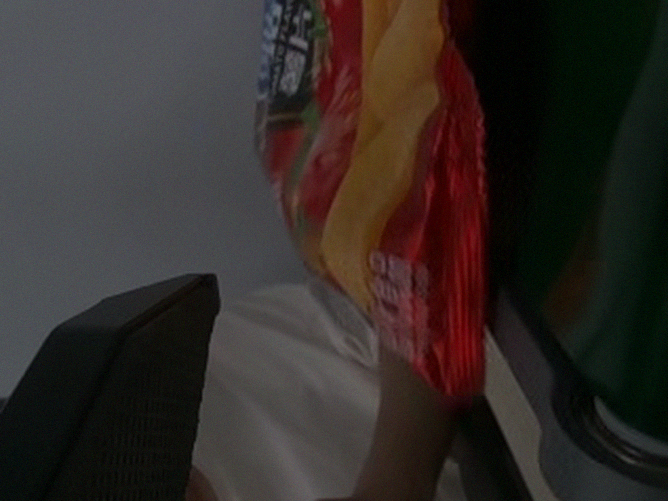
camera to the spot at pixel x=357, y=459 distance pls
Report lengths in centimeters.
76.3 cm
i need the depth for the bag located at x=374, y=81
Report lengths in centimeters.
17.4 cm
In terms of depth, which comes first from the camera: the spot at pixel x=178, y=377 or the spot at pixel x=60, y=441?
the spot at pixel x=60, y=441
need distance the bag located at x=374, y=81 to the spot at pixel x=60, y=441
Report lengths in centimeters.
12.2 cm
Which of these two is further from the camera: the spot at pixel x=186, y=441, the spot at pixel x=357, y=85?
the spot at pixel x=357, y=85
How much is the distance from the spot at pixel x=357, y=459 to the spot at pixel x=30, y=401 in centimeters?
71.6 cm
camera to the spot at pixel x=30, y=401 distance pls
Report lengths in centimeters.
7.2 cm
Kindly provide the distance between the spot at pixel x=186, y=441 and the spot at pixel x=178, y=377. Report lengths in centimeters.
0.8 cm
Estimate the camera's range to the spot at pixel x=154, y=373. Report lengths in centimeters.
8.5 cm
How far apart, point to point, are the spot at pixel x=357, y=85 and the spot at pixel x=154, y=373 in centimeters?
11.5 cm
